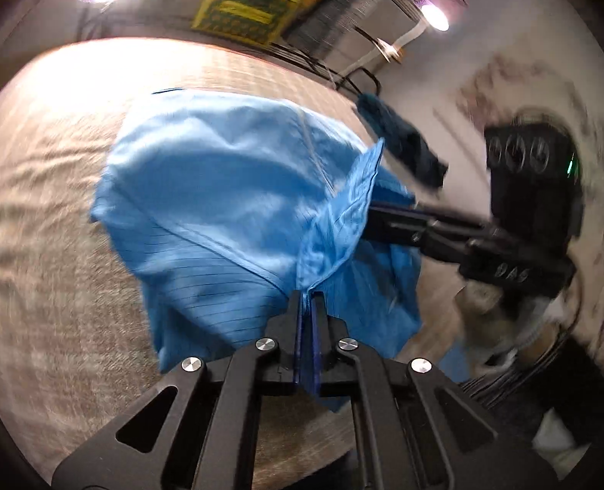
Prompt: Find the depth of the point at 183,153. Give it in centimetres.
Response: That's 13.4 cm.

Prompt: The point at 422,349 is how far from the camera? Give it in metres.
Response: About 0.237 m.

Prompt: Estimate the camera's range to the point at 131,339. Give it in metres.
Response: Roughly 0.111 m.

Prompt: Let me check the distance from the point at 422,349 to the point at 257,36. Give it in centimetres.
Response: They're about 109.6 cm apart.

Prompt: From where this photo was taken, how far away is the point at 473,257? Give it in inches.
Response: Close to 4.2 in.

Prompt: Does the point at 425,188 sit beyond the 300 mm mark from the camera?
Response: Yep.

